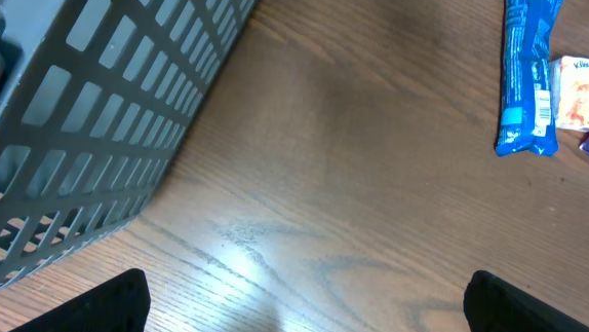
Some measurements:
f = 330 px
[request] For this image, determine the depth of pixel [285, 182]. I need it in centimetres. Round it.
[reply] 37 cm
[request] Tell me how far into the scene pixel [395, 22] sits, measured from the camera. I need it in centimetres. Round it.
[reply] 38 cm
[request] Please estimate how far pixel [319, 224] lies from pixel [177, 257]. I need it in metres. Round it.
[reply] 0.16 m
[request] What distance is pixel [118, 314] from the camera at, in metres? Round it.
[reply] 0.09 m
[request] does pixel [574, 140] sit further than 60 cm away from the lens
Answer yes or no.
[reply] no
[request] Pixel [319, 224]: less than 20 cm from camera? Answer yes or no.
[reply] no
